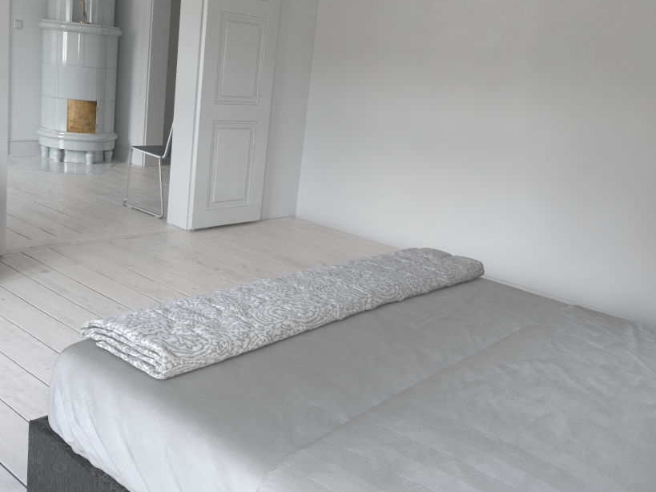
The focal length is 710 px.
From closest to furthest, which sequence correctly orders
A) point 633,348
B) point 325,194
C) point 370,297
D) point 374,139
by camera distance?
1. point 633,348
2. point 370,297
3. point 374,139
4. point 325,194

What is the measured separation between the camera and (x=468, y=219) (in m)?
4.78

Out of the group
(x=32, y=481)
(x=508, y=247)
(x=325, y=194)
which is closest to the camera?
(x=32, y=481)

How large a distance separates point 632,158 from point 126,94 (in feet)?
16.5

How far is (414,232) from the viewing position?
507 cm

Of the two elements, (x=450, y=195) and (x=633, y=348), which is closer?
(x=633, y=348)

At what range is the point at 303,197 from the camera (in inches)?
224

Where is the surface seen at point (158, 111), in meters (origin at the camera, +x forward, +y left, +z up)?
(7.16, 1.73, 1.37)

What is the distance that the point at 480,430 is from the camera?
4.50ft

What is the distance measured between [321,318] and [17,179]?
16.0ft

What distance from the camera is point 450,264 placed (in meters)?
2.52

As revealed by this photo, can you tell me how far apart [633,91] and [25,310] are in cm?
341

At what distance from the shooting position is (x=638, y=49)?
3.97 m

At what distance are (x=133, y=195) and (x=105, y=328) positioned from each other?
4.29 m

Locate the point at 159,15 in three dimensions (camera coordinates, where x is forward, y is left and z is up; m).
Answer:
(6.88, 1.66, 2.27)

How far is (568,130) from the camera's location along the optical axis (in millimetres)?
4281

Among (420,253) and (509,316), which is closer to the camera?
(509,316)

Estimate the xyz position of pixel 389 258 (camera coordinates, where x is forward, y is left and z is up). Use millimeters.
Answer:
(2506, -216, -43)

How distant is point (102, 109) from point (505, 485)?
253 inches

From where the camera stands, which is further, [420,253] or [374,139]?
[374,139]

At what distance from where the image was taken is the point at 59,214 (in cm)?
496

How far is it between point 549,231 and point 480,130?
789 mm

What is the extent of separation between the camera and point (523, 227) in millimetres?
4544
